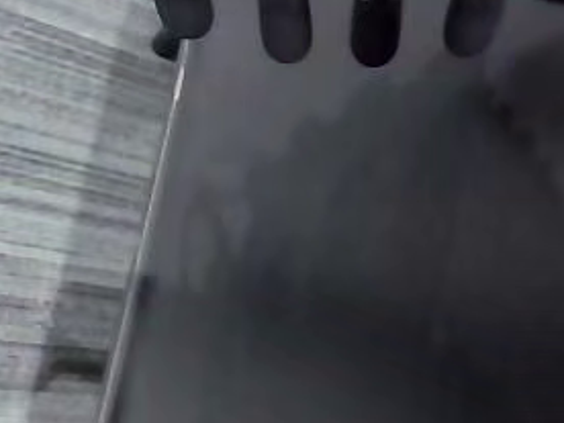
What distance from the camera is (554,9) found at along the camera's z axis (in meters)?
0.147

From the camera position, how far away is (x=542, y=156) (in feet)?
0.461

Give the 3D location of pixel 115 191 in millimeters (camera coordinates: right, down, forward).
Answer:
(-159, -22, 643)

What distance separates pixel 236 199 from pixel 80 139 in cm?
39.8

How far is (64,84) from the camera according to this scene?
618 mm

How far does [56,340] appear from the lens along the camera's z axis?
629 millimetres

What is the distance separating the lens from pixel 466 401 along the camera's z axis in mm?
133

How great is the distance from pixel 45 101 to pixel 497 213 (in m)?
0.551

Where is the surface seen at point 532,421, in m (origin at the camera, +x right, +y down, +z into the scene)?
(0.048, 0.041, 0.116)

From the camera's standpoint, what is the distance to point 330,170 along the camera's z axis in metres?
0.205

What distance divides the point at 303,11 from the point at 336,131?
0.076 metres

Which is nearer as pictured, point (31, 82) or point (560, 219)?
point (560, 219)

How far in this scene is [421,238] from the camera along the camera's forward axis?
156 millimetres

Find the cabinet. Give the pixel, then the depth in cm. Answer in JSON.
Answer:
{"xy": [385, 356], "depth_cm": 16.2}

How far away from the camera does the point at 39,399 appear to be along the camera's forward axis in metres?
0.626

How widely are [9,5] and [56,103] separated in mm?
95
